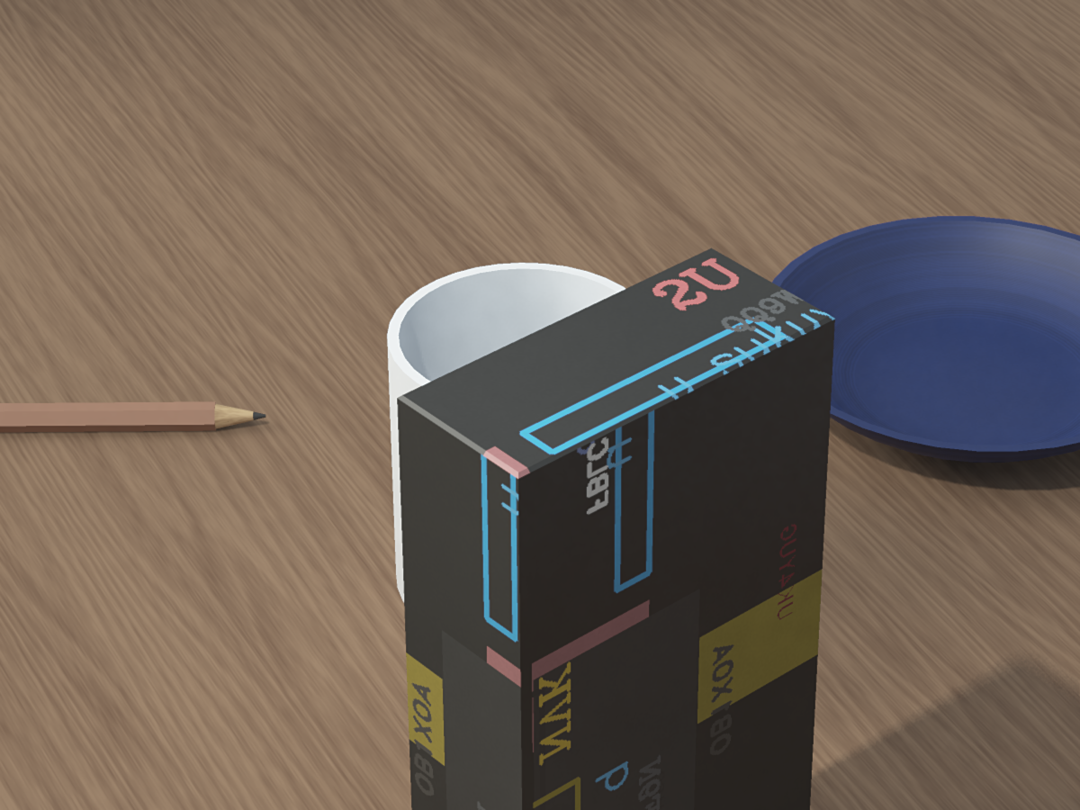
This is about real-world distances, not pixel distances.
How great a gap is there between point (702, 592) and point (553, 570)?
0.169 ft

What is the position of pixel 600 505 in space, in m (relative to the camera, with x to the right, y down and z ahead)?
(0.013, 0.021, 0.707)

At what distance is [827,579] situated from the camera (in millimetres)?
949

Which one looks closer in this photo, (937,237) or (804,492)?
(804,492)

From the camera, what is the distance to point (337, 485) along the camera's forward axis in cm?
98.8

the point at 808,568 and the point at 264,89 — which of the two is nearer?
the point at 808,568

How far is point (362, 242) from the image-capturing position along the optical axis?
43.34 inches

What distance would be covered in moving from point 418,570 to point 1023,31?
0.556 metres

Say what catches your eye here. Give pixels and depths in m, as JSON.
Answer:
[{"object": "bowl", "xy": [952, 335], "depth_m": 1.045}]

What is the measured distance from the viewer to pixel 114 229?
1.109m

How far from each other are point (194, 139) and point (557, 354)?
0.460 metres

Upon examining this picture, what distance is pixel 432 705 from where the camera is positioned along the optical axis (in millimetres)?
748

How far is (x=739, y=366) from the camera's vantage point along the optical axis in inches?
28.29

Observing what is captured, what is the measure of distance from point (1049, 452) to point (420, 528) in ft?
0.975

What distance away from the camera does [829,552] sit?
95.9 centimetres

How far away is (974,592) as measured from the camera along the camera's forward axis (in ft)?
3.094

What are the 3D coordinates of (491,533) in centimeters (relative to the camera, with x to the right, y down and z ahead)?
(-1.0, 2.7, 70.1)

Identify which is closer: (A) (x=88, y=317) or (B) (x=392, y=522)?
(B) (x=392, y=522)
